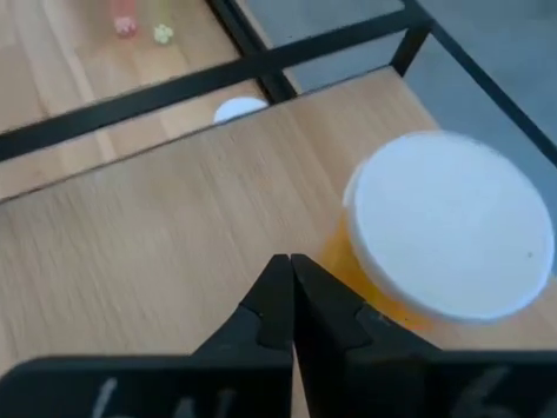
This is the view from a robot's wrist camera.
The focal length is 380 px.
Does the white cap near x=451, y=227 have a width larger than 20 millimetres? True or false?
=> true
